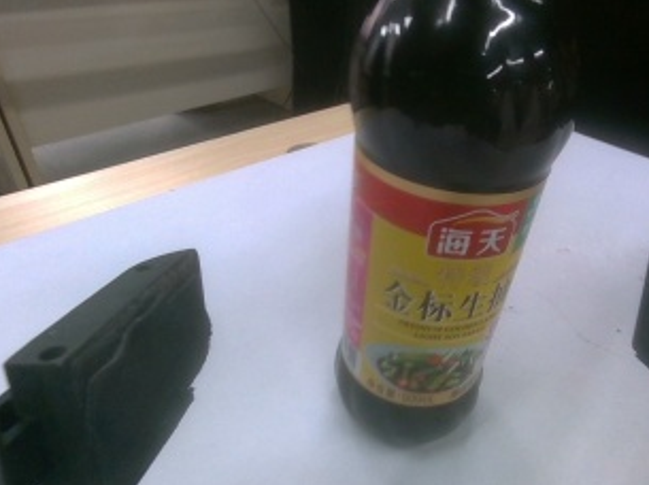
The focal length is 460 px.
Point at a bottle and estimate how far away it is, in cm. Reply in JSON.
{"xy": [462, 62], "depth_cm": 10.7}
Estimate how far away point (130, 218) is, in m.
0.316
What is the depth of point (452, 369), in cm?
16.8
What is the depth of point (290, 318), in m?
0.258
